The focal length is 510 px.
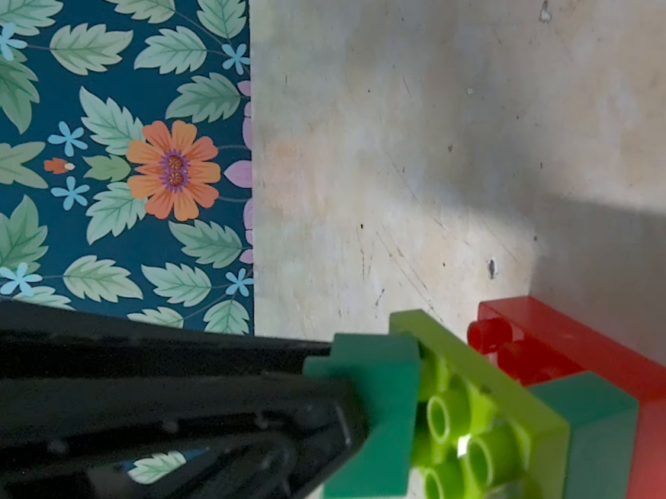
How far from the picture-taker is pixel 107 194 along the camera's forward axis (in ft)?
2.221

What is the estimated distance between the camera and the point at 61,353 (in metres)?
0.119

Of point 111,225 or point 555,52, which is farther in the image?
point 111,225

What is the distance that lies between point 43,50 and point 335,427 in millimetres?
645

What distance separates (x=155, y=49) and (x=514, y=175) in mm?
594

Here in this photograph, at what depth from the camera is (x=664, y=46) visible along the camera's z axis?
0.097m

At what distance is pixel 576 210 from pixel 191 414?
97mm

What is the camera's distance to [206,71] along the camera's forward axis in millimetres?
675

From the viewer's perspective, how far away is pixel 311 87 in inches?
13.87

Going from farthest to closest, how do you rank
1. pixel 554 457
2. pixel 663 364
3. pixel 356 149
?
pixel 356 149
pixel 663 364
pixel 554 457

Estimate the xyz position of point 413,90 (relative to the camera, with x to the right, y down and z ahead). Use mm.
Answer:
(35, -63, 215)

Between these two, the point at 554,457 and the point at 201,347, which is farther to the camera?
the point at 201,347

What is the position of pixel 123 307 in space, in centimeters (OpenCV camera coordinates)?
(-22.4, 6.2, 70.0)

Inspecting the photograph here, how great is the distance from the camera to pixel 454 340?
10.8 cm

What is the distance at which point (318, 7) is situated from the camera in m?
0.335

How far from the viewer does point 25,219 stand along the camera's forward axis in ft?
2.178

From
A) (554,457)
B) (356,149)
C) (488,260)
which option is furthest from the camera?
(356,149)

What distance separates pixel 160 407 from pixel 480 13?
0.463ft

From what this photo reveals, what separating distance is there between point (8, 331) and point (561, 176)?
123mm

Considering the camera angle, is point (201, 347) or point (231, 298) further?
point (231, 298)

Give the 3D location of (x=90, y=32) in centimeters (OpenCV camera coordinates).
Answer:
(-23.7, -21.4, 64.6)

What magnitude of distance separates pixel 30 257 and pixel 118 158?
0.130 m

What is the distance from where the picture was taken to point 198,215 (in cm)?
70.1
